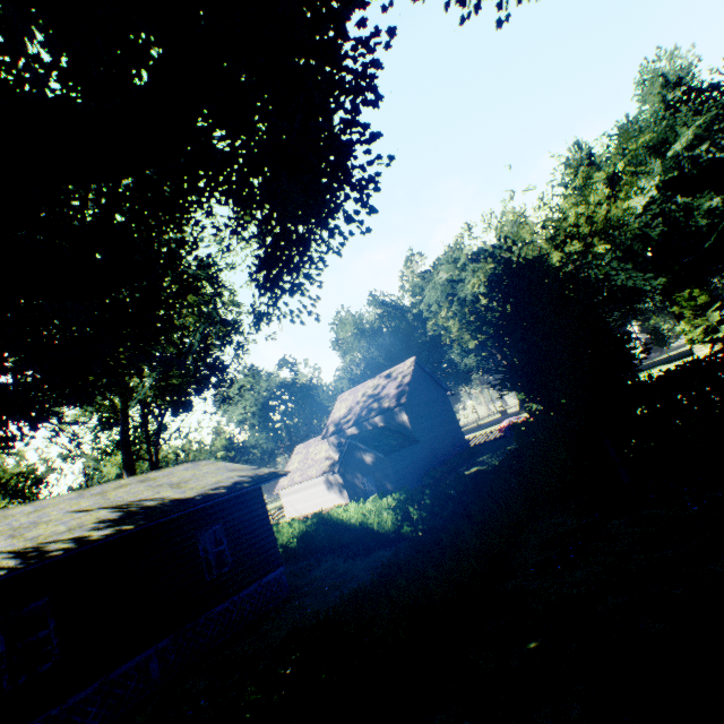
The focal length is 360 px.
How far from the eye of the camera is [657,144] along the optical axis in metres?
48.9

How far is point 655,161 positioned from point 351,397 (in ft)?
171

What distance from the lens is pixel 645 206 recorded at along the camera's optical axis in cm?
4766

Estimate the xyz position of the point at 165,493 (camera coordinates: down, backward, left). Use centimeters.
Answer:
(489, -1342, 728)

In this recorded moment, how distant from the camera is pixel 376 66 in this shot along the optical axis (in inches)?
376

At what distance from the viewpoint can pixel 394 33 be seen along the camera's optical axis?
407 inches

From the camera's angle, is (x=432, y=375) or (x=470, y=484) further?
(x=432, y=375)

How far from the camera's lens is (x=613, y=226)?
35750 millimetres

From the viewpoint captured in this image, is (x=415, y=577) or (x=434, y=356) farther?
(x=434, y=356)

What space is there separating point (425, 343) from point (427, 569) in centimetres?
7405

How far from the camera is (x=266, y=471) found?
15570 mm

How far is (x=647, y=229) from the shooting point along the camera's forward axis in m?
46.6

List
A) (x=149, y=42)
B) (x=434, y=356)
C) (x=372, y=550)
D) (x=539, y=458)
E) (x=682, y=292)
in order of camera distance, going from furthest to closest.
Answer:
1. (x=434, y=356)
2. (x=682, y=292)
3. (x=372, y=550)
4. (x=539, y=458)
5. (x=149, y=42)

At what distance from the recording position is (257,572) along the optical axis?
13781mm

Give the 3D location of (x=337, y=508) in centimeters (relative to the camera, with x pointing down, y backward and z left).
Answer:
(758, -1873, 126)

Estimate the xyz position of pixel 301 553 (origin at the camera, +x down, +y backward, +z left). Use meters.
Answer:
(10.93, -20.64, 3.45)

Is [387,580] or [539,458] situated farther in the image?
[539,458]

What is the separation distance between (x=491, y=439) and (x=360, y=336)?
119ft

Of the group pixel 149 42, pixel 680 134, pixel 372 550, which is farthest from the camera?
pixel 680 134

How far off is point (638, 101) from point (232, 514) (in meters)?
65.6

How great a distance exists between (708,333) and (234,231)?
62806 mm

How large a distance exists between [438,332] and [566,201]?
45.6 meters

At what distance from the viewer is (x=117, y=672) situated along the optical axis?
9.79 metres
